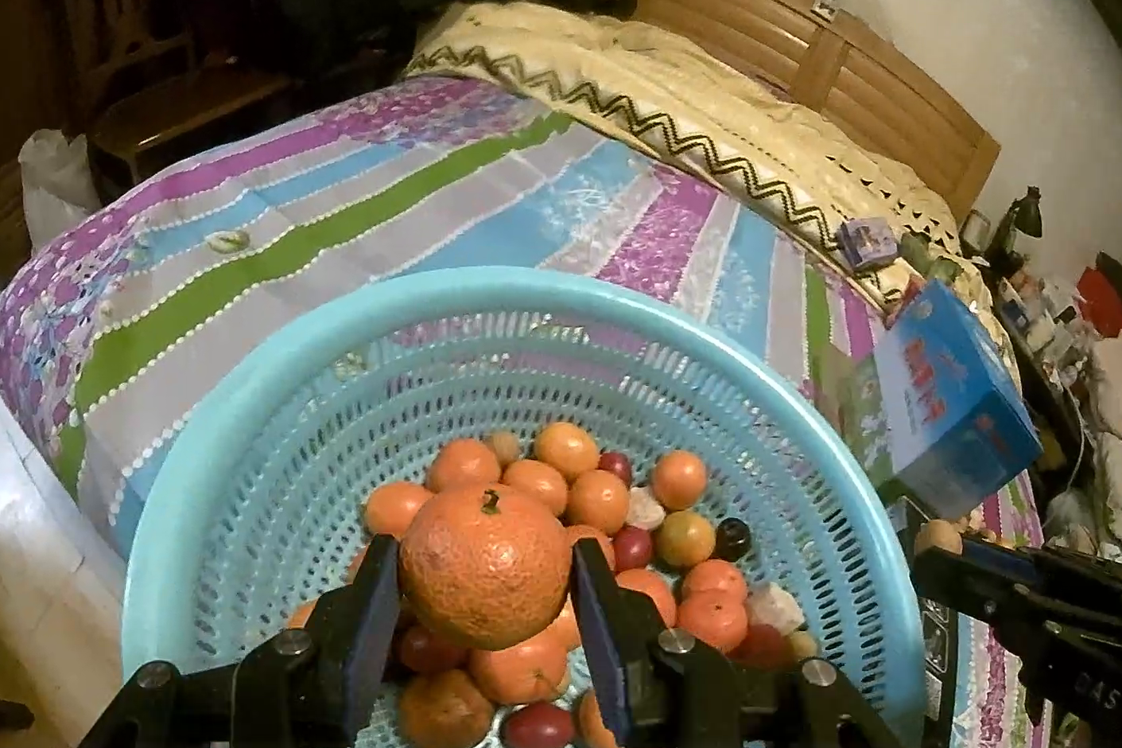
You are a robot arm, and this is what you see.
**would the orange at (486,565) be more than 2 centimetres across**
yep

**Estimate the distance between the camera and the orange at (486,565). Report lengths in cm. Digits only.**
10.1

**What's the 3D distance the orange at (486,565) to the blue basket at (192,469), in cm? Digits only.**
11.1

